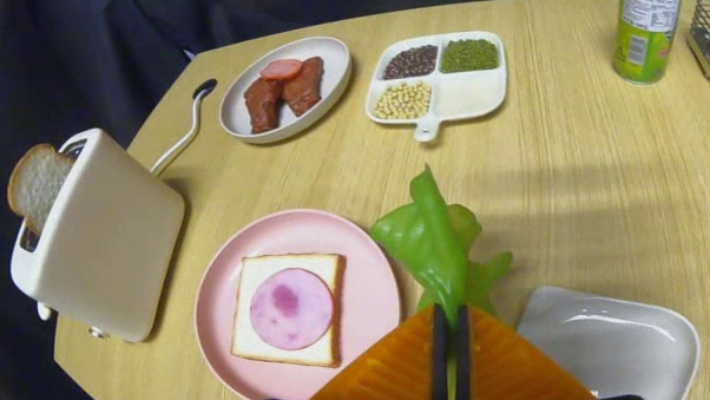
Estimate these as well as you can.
[INFO] direct distance pixel (248, 227)–the table at (653, 183): 14.8 in.
[INFO] pixel (248, 227) depth from viewpoint: 14.6 in.
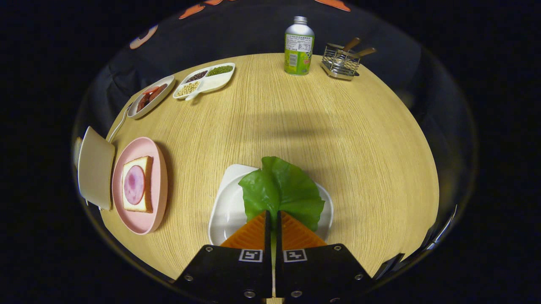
[INFO] direct distance the round wooden table at (359, 139)–the pink plate at (157, 185): 12.8 in.
[INFO] pixel (373, 197) depth from viewpoint: 6.3 in.
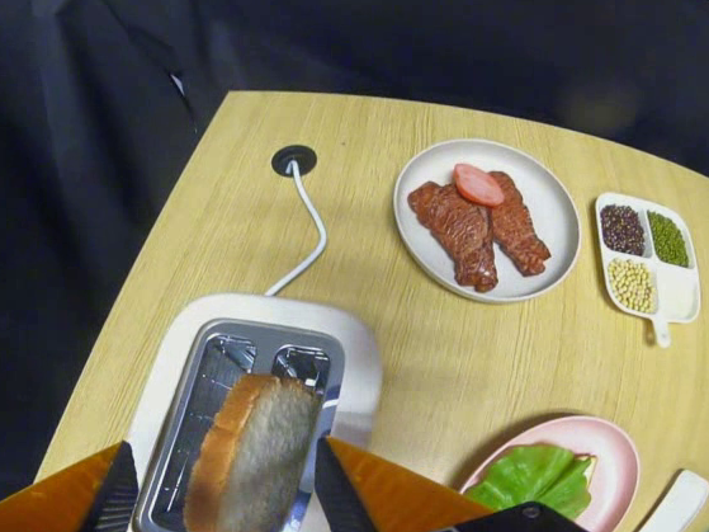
[INFO] direct distance the white plate at (546, 196)–the wooden table at (488, 361): 8.9 in.
[INFO] pixel (463, 208) depth from viewpoint: 16.6 in.
